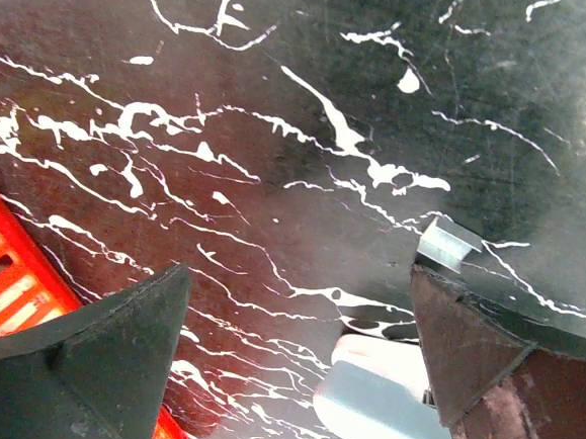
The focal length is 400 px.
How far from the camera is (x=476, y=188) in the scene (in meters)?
0.121

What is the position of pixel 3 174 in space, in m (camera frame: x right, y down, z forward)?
(-0.165, -0.026, 0.228)

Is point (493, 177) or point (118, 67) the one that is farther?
point (118, 67)

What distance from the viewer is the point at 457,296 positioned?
4.25 inches

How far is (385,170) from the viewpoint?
130 millimetres

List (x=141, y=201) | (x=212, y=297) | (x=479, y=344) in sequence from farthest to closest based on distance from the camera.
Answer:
1. (x=212, y=297)
2. (x=141, y=201)
3. (x=479, y=344)

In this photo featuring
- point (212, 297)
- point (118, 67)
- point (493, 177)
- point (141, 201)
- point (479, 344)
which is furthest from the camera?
point (212, 297)

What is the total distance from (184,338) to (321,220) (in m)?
0.153

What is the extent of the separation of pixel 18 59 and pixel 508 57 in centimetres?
18.6

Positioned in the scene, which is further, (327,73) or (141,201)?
(141,201)

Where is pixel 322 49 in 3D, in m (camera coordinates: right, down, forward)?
(0.009, -0.050, 0.116)

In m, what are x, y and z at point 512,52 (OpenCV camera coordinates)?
(0.055, -0.042, 0.097)

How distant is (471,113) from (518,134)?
0.55 inches

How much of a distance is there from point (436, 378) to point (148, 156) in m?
0.141

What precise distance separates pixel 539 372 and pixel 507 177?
2.56 inches

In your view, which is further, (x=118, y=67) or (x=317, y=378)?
(x=317, y=378)

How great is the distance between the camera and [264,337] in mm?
218

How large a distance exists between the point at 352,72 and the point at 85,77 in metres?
0.111

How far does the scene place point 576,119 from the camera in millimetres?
100

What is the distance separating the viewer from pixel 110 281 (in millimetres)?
252

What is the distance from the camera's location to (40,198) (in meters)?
0.227

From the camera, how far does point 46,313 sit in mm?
255

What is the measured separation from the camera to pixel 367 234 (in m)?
0.148
